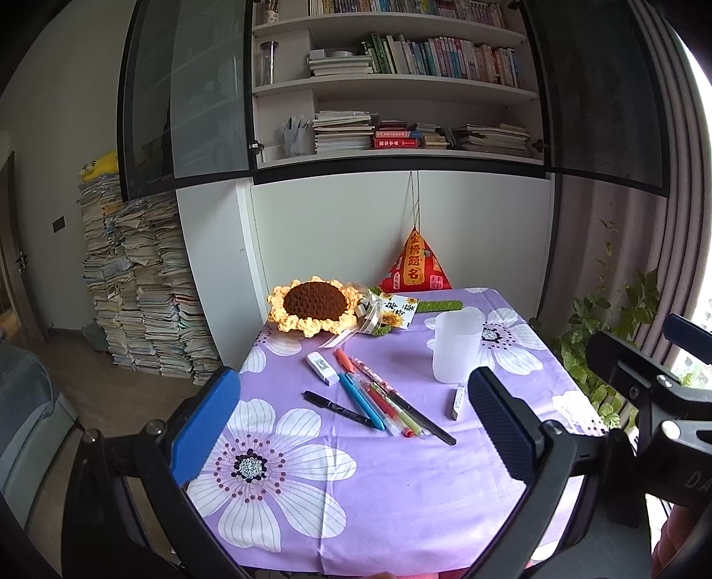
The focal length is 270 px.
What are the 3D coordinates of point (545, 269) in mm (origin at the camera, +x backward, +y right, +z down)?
(-875, 724, -84)

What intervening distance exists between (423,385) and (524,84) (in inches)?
43.52

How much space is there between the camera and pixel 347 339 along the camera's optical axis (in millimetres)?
518

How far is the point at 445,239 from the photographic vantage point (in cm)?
83.2

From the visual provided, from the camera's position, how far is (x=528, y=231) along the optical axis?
0.815m

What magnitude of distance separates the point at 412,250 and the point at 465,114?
707mm

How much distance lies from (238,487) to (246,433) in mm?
87

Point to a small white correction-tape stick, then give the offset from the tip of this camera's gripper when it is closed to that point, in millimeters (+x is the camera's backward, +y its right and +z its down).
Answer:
(459, 402), offset (-204, 138, 117)

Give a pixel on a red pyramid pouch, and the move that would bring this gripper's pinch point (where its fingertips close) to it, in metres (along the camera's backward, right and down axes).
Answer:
(416, 267), offset (-0.596, 0.159, -0.098)

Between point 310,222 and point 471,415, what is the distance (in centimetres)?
68.0

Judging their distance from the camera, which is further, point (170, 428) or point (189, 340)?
point (189, 340)

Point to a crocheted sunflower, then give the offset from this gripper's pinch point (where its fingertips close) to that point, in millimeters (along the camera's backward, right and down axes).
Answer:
(314, 307), offset (-388, -83, -3)

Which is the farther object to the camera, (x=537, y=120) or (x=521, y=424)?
(x=537, y=120)

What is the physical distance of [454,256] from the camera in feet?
2.808

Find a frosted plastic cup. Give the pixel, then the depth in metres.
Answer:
[457,346], 0.358 metres

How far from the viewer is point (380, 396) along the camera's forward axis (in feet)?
1.217

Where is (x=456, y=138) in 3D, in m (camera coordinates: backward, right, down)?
(-0.882, 0.377, -0.585)

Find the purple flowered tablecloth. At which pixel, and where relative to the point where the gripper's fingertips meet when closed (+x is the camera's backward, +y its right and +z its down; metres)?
(401, 481), offset (-0.120, 0.049, 0.179)

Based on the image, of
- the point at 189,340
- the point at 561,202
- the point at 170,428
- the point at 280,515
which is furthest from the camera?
the point at 189,340

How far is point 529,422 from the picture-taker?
67 mm

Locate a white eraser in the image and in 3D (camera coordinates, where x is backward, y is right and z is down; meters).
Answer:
(324,368), at (-0.427, -0.055, 0.123)

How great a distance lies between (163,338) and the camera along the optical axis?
101.8 centimetres

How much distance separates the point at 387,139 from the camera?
0.719 m
